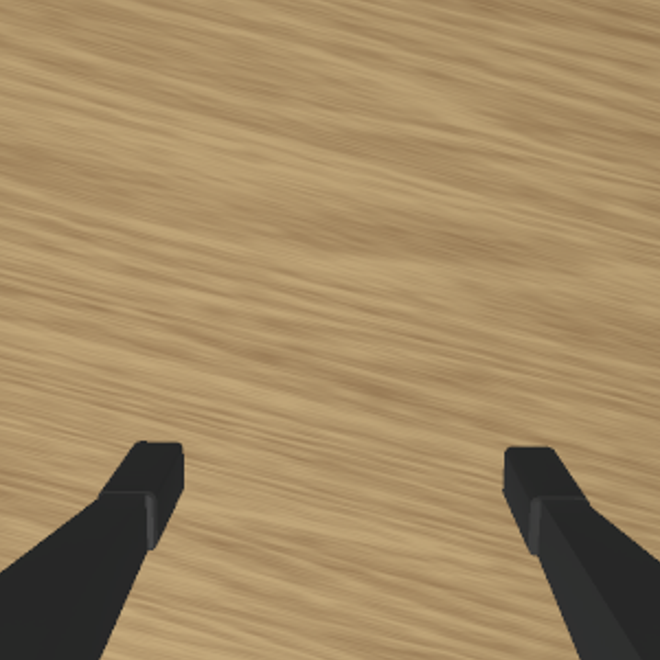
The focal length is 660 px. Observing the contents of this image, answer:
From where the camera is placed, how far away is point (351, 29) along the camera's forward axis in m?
0.165

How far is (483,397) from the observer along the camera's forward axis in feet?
0.633

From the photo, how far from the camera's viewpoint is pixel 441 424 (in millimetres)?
196

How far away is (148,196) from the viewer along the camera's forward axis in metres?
0.180

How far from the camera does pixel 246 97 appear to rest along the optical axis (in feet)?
0.562

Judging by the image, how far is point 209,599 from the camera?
8.47 inches
